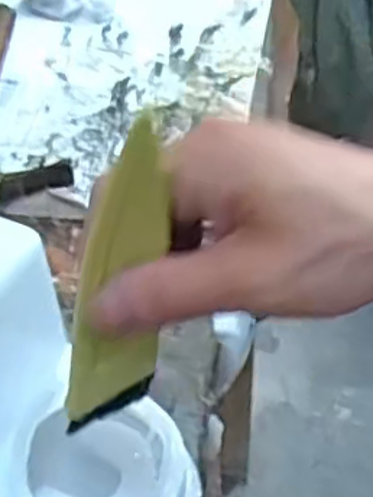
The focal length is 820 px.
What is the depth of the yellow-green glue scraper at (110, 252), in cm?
28.2
